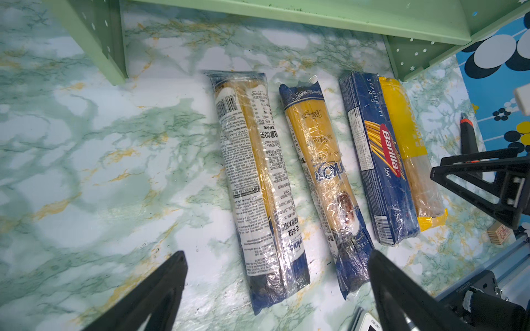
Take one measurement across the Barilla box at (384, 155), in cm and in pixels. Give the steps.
True size ≈ 6.2 cm
Edges: (359, 161), (398, 152)
Apparent size = √((398 - 359)² + (161 - 152)²) = 40 px
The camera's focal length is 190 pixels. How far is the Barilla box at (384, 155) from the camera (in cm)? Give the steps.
Distance from the camera = focal length × true size / apparent size = 190 × 6.2 / 40 = 29.4 cm
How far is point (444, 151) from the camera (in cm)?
42.5
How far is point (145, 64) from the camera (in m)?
0.229
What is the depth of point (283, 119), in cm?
28.8
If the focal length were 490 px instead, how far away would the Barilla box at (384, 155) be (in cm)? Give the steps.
Distance from the camera = focal length × true size / apparent size = 490 × 6.2 / 40 = 76.0 cm
